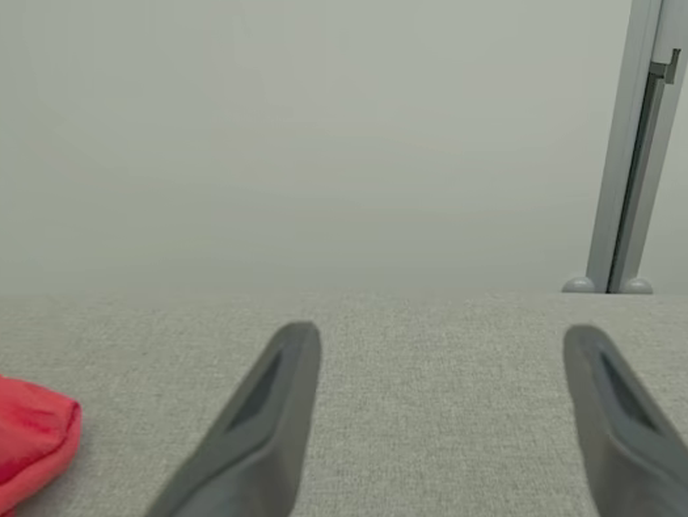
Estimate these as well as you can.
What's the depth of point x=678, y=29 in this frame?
It's 61.2 cm away.
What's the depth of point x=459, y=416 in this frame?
It's 30.1 cm away.
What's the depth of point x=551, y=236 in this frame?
It's 71.7 cm away.
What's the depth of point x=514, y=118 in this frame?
It's 66.5 cm away.
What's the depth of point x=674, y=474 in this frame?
It's 6.7 cm away.
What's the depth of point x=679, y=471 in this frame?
It's 6.7 cm away.
